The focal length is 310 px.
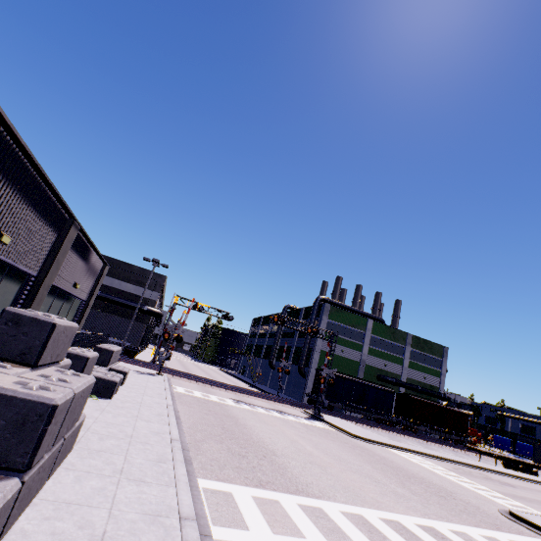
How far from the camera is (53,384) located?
5417 millimetres

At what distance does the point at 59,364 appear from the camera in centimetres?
779

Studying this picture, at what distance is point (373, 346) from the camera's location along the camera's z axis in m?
49.9

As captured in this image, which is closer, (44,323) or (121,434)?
(44,323)

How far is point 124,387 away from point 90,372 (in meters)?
5.74

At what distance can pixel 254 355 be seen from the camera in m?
73.8

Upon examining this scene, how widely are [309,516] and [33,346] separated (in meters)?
7.87

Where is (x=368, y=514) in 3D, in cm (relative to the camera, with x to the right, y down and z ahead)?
(303, 758, 960)

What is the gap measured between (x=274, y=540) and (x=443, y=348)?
57.0 meters

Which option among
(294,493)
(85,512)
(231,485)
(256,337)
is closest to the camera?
(85,512)

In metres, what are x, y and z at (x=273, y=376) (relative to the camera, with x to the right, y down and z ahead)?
(0.70, 19.90, 57.87)

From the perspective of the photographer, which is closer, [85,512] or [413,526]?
[85,512]

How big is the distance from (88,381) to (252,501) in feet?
17.3

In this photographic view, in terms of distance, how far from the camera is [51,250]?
11.7m

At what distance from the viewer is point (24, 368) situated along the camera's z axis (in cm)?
594

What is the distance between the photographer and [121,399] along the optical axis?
1439cm

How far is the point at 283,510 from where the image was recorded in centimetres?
819

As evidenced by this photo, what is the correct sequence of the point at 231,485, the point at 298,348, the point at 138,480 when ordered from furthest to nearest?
the point at 298,348, the point at 231,485, the point at 138,480

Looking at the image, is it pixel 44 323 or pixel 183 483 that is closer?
pixel 44 323

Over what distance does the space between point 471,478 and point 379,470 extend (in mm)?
11283

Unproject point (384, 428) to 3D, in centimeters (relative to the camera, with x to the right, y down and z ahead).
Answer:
(1396, 1943, 3791)

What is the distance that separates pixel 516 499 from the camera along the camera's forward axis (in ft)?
62.1

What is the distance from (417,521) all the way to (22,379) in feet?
39.6
